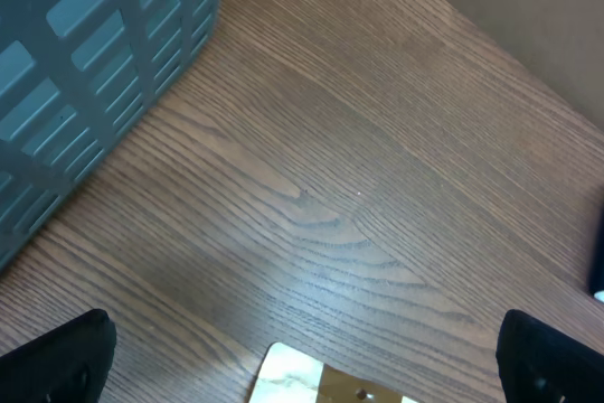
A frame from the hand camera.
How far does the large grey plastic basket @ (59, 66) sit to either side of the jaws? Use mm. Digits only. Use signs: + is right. -84
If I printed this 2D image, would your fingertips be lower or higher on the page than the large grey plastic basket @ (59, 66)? lower
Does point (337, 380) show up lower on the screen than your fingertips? yes
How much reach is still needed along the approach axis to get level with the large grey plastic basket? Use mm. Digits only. 64
